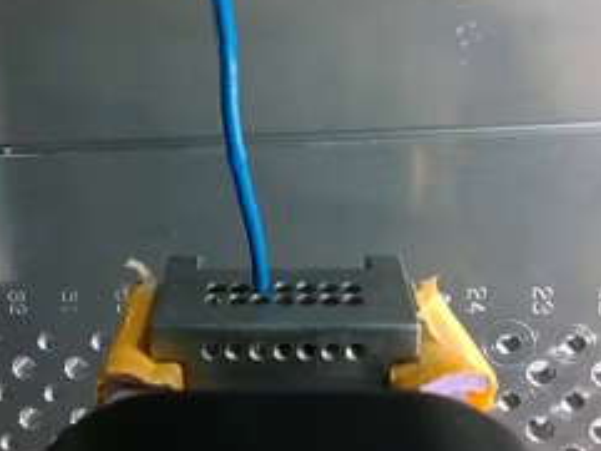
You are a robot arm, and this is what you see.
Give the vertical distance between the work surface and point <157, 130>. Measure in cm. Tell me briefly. Its height is 0.0 cm.
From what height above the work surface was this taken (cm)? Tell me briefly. The camera is at 23.9 cm.
